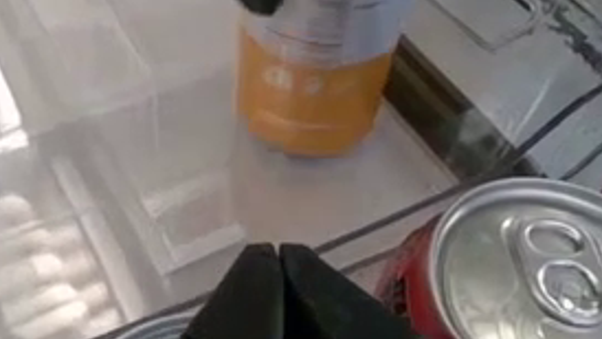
Taking depth into account, what's the distance between pixel (469,245) and pixel (521,254)? Give it in m.
Answer:
0.010 metres.
Estimate depth: pixel (469,245). Give it in m.
Answer:
0.148 metres.
For this image, determine the depth of pixel (473,247). Give it in m.
Answer:
0.148 metres.
what is distance between pixel (306,139) and pixel (233,313)
Give it in m.
Answer:
0.236 metres.
Work out how far pixel (233,313) is from the camera's viewpoint. Give it in m.
Answer:
0.081 metres.
Can you see whether pixel (475,289) or pixel (306,139) is farther from the camera?
Answer:
Pixel (306,139).
Which of pixel (521,254) and pixel (185,210) is at the front, depth-wise?
Answer:
Pixel (521,254).
